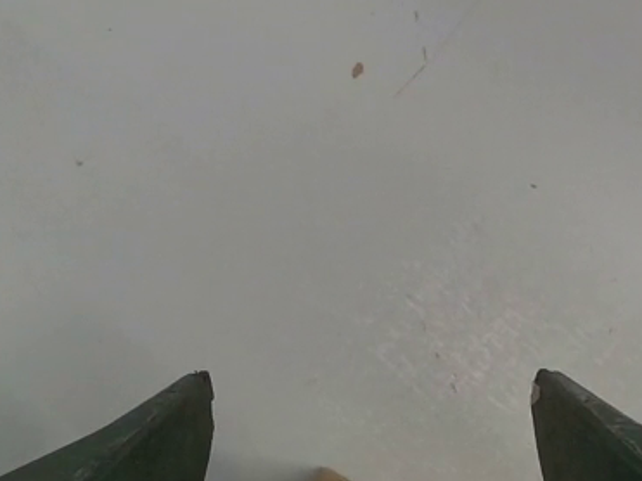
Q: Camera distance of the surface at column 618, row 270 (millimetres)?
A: 326
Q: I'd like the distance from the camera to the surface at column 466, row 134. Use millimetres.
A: 321
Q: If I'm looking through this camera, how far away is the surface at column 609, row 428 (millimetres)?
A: 103
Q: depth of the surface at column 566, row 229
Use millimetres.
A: 324
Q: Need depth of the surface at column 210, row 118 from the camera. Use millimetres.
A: 296
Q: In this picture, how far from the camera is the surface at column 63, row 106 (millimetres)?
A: 285
